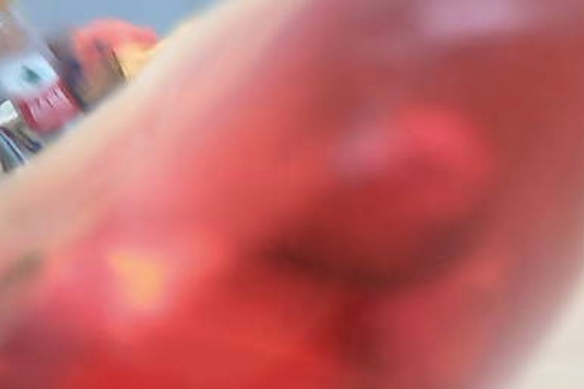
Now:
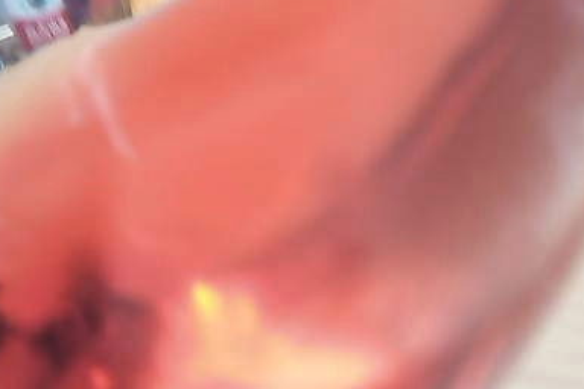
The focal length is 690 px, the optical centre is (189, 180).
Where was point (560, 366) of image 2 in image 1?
[565, 324]
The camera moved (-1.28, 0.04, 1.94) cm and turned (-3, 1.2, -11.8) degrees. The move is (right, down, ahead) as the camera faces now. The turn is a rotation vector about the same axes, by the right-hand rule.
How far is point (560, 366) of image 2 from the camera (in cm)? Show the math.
In image 1: (565, 324)
Lens distortion: small
With the camera's turn undone = (565, 324) rotated by (3, -1.2, 11.8) degrees = (509, 356)
Parallax in x = 509 - 560 = -51 px
Pixels from centre = 509 - 189 = 320 px
Depth = (focal length × move right - pixels from centre × move ahead) / parallax = (690 × (-1.28) - 320 × 1.94) / (-51) = (-883.2 - 620.8) / (-51) = -1504 / (-51) = 29.5 cm
